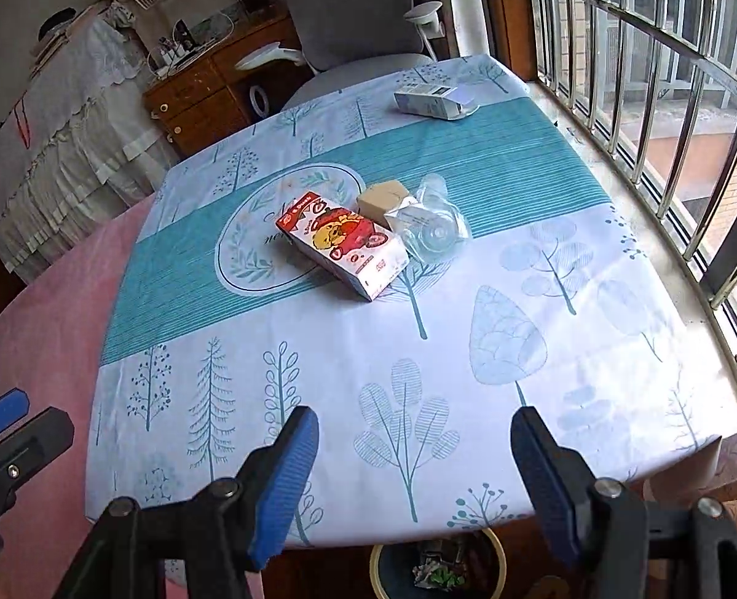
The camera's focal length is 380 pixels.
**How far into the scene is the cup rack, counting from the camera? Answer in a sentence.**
This photo doesn't show any cup rack.

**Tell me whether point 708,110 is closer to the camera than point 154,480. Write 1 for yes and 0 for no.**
0

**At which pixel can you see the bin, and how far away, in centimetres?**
437,579, 59.5 centimetres

